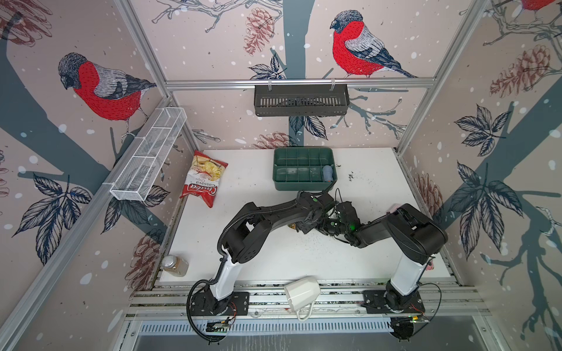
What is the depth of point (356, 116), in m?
1.106
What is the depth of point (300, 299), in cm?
69.4
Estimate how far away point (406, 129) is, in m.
1.164
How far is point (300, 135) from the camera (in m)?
1.202
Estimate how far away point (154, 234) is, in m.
0.891
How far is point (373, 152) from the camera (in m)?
1.221
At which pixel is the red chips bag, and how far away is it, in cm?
(205, 172), 105.2 cm
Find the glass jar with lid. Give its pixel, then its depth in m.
(177, 266), 0.762 m
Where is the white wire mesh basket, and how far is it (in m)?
(133, 181), 0.706 m
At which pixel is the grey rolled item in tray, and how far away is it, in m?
(327, 171), 1.040 m
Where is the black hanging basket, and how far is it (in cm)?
(269, 101), 94.7 cm
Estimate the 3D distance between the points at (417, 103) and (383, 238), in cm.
76.4
